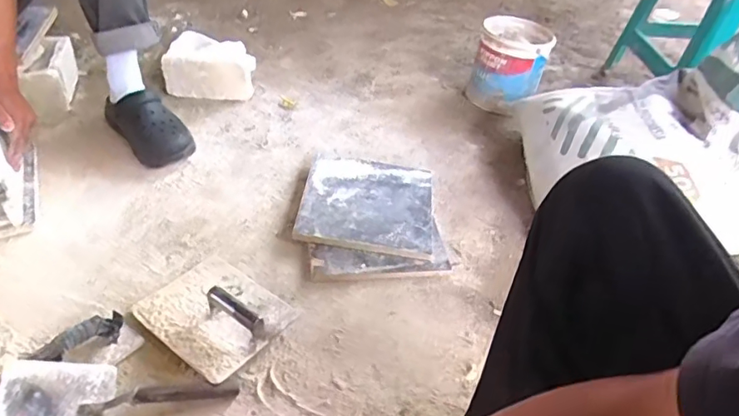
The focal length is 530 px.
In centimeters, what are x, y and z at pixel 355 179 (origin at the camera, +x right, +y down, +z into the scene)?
(-2.7, -5.6, 103.7)

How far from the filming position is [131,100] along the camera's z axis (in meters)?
1.039

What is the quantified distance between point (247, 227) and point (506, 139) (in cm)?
63.9

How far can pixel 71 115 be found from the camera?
3.597 ft

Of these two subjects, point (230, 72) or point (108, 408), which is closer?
point (108, 408)

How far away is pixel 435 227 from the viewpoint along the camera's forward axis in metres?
0.994

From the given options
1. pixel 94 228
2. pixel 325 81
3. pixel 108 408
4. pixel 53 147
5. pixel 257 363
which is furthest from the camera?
pixel 325 81

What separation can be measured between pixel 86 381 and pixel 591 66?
1634 mm

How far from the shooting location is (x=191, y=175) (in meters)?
1.019

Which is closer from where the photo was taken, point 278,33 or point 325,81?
point 325,81

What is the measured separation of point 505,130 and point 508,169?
148 mm

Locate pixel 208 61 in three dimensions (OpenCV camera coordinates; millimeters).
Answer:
(-346, -315, 1136)

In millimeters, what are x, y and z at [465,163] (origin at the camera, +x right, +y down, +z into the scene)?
(208, -96, 1142)

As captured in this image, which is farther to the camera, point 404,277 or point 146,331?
point 404,277

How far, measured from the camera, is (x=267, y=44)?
141.7 centimetres

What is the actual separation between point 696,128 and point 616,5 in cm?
145.3

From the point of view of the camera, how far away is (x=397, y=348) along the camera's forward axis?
0.807 metres

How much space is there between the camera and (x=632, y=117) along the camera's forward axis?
0.981m

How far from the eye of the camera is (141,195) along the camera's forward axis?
0.958 m

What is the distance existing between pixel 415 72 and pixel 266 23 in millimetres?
456

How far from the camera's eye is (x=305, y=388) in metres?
0.753

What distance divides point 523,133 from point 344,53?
1.715 ft

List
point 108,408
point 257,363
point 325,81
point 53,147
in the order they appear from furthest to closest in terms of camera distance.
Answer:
point 325,81
point 53,147
point 257,363
point 108,408
